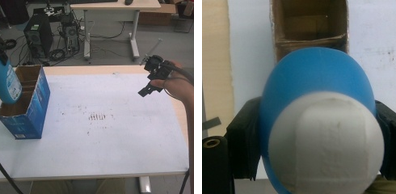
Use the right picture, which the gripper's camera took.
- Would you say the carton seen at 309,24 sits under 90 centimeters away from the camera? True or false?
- true
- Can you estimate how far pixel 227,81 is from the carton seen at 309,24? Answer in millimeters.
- approximately 244 millimeters
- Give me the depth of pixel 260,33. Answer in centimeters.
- approximately 41.3 centimeters
